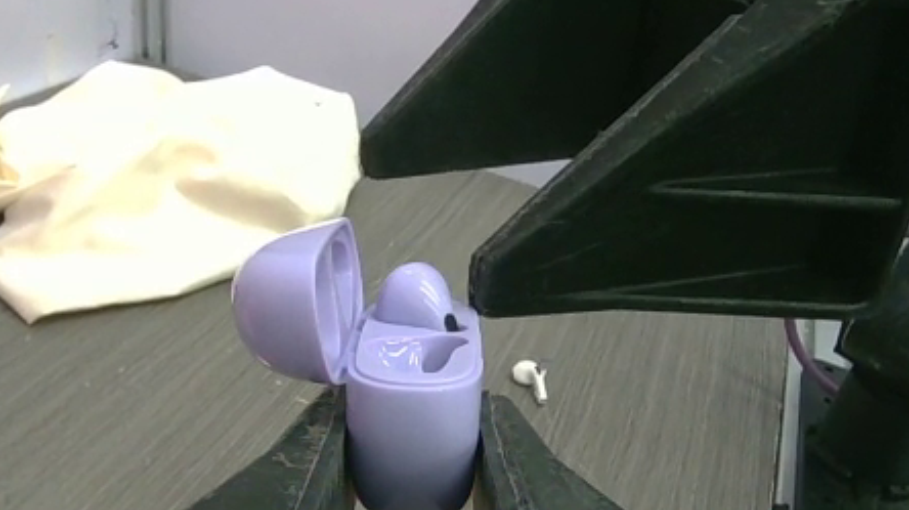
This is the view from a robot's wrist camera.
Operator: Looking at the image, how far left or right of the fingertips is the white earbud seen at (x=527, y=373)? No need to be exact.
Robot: 7 cm right
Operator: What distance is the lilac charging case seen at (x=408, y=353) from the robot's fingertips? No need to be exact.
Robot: 3 cm
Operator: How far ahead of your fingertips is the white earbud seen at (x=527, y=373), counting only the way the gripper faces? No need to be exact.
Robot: 22 cm
